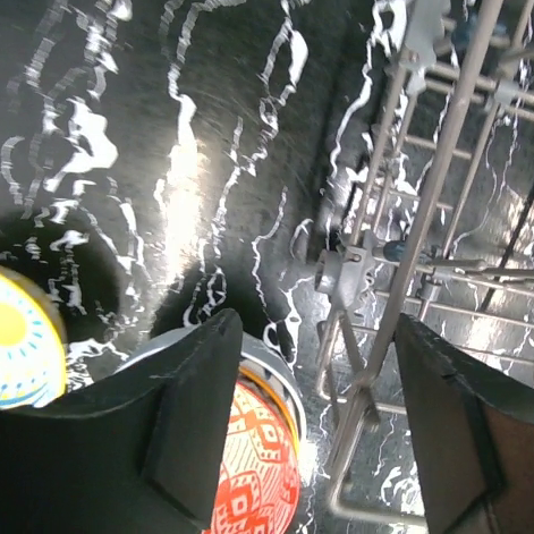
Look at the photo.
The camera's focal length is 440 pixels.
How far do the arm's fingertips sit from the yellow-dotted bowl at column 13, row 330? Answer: Something like 0.240 m.
